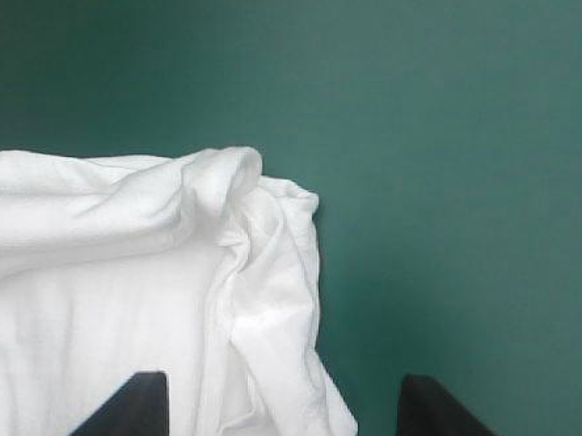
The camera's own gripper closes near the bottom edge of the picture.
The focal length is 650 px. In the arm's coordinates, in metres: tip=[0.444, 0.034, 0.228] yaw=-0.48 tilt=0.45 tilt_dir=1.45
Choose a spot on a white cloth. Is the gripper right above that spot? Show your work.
White cloth: pixel (28, 279)
Spot straight below the gripper: (334, 347)
Gap right in the image ≈ -0.124 m
Gap up in the image ≈ 0.026 m
Image right, in the arm's axes = (cos(yaw), sin(yaw)) = (cos(-0.48), sin(-0.48)) = (0.887, -0.462)
Image up, in the arm's axes = (-sin(yaw), cos(yaw)) = (0.462, 0.887)
Move = gap right × image right + gap up × image up = -0.124 × (0.887, -0.462) + 0.026 × (0.462, 0.887) = (-0.098, 0.080) m
Goal = tip + move = (0.444, 0.034) + (-0.098, 0.080) = (0.346, 0.114) m
Length of the move = √((-0.098)² + 0.080²) = 0.127 m
Lined up (within 0.02 m)? 0.127 ≥ 0.02, so no
